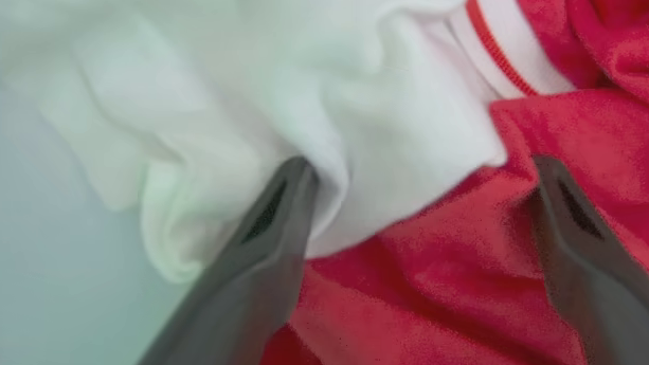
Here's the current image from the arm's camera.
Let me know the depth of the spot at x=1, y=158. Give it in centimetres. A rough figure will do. Roughly 12 cm from the viewpoint.
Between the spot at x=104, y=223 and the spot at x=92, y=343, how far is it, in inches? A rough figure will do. 1 in or so.
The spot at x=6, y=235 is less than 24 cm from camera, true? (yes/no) yes
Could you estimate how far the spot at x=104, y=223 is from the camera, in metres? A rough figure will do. I'd say 0.12 m.
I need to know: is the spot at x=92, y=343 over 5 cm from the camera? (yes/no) yes
